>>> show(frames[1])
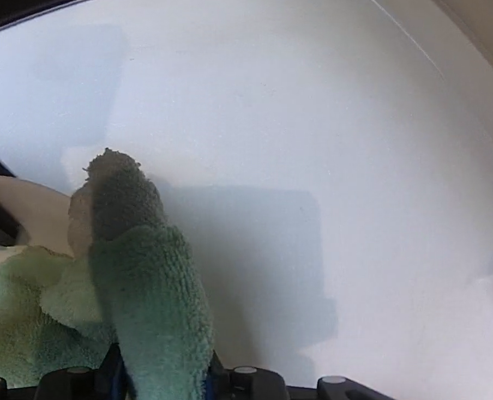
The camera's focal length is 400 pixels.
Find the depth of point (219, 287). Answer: Close to 23 cm.
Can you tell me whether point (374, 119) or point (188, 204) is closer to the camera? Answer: I'd say point (188, 204).
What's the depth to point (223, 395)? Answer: Point (223, 395) sits about 9 cm away.
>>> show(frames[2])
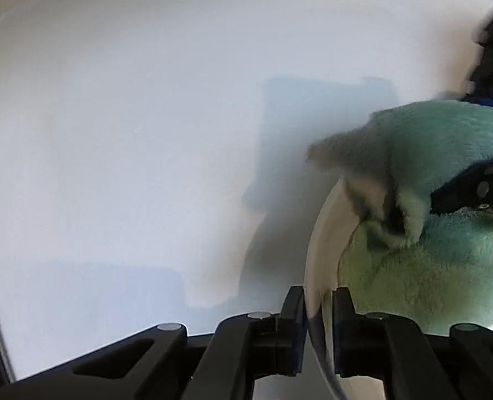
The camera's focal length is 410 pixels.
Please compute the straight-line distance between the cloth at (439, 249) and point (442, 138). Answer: Straight line: 5 cm.
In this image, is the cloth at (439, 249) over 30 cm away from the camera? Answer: No
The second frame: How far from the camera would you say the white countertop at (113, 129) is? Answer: It's about 27 cm away.
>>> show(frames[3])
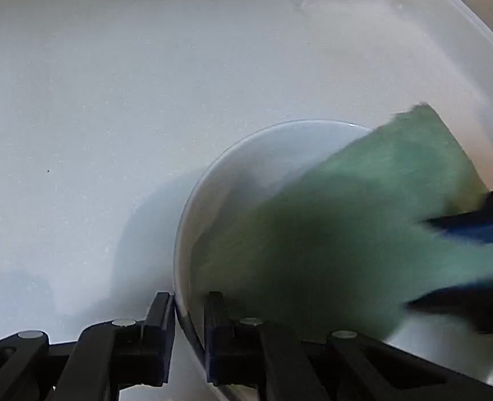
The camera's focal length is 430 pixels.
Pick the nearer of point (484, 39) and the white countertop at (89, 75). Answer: The white countertop at (89, 75) is the nearer one.
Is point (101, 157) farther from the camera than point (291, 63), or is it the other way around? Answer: I think point (291, 63).
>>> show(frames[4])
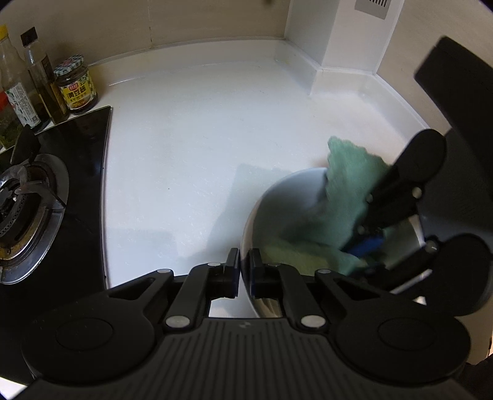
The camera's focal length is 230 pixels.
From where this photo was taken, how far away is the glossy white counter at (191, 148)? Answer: I'd say 29 cm.
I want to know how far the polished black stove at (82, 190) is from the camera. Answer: Its depth is about 23 cm.
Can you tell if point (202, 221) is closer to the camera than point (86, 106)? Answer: Yes
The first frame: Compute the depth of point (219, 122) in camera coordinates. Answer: 28 cm or so.
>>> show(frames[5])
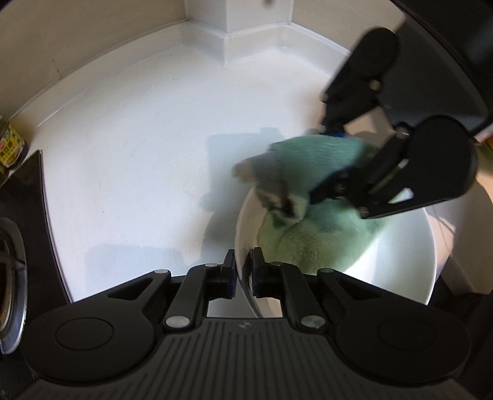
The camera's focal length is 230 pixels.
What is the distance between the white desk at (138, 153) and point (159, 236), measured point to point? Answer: Estimated: 11 cm.
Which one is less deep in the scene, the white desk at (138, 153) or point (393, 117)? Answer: That's point (393, 117).
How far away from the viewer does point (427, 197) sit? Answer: Its depth is about 9 cm.
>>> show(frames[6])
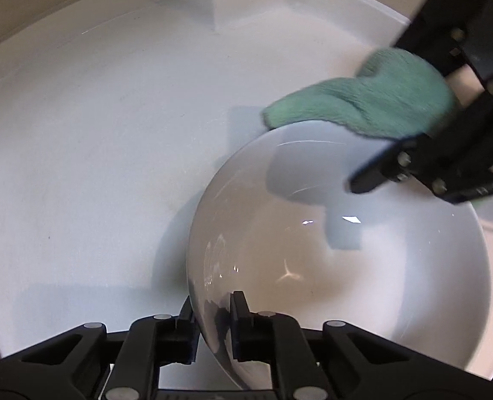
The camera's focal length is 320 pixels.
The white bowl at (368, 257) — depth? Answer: Its depth is about 19 cm.
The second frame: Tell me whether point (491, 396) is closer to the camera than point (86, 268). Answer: Yes
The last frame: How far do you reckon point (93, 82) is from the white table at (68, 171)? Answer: Straight line: 12 cm.
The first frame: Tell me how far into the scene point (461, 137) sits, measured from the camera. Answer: 35 cm or so.
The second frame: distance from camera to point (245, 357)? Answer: I'd estimate 8 cm.
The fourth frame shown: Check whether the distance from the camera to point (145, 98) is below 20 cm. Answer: No
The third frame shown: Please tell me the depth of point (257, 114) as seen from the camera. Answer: Point (257, 114) sits about 31 cm away.
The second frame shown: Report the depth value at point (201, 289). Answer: It's roughly 22 cm from the lens.
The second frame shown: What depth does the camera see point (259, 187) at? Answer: 24 cm from the camera.
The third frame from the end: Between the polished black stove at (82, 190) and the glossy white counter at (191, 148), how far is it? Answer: Approximately 15 cm.
